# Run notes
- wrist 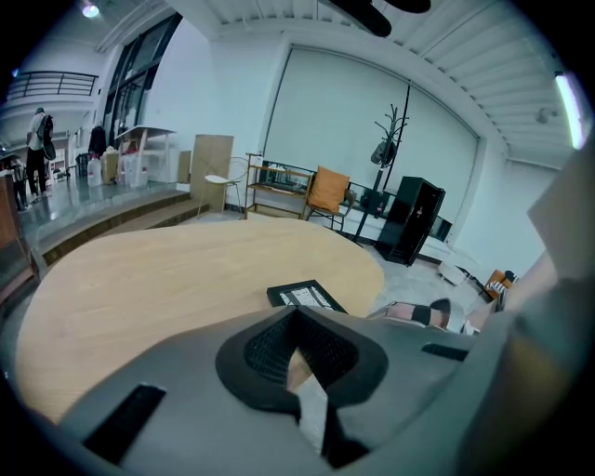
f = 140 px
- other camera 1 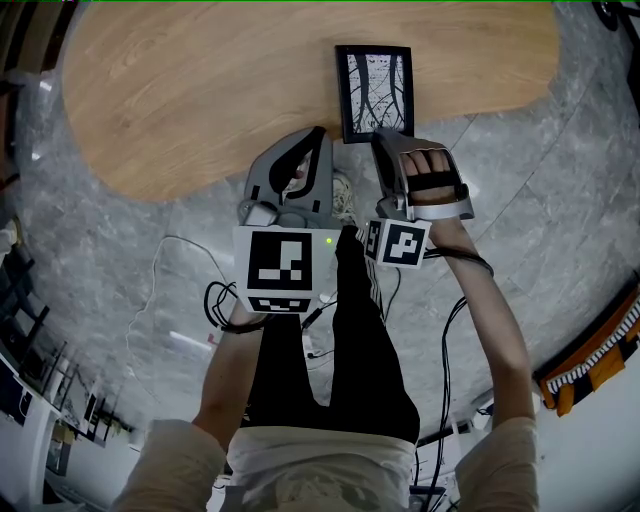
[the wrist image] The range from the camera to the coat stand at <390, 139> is 3.9ft.
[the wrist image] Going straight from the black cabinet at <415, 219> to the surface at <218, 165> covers 8.7ft.
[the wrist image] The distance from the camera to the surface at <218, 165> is 5.3ft.
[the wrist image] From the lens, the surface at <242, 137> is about 4.9ft away.
